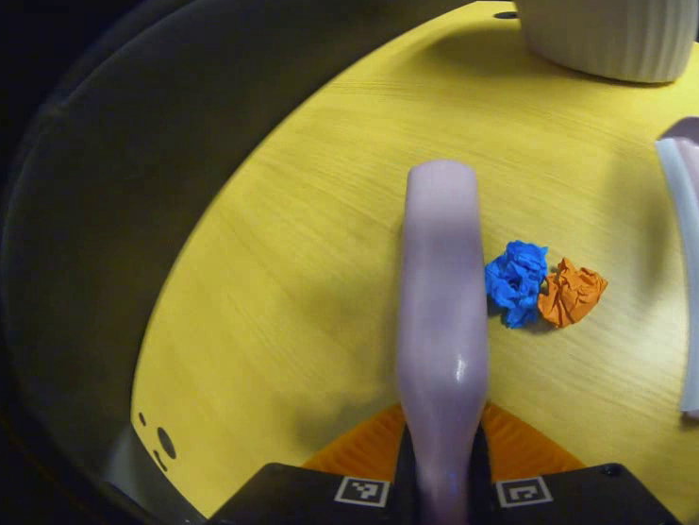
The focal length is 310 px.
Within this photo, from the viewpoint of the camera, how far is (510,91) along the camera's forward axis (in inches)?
7.65

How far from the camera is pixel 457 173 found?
0.13 metres

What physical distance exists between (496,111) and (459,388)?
0.23m

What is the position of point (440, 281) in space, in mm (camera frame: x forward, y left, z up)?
(108, -33, -8)

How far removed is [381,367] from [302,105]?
342 mm

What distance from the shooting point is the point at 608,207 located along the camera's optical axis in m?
0.13

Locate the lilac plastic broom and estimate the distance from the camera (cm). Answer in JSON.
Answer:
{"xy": [443, 299], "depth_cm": 10.4}

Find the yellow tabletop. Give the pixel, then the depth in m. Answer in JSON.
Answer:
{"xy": [295, 281], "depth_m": 0.224}

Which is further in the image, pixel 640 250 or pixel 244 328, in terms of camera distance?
pixel 244 328

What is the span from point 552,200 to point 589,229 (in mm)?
31

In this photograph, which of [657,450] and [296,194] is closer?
[657,450]

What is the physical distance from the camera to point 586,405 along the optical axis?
103 millimetres

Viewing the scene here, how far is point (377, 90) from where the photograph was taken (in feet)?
0.91

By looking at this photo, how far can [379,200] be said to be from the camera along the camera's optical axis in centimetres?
21.2

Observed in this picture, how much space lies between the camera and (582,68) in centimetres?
15.7

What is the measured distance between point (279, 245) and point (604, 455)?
0.28 metres

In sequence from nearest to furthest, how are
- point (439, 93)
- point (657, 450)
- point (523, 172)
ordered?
point (657, 450) < point (523, 172) < point (439, 93)

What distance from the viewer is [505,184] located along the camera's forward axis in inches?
6.63

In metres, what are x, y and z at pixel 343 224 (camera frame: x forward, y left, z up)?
(0.221, 0.005, 0.031)
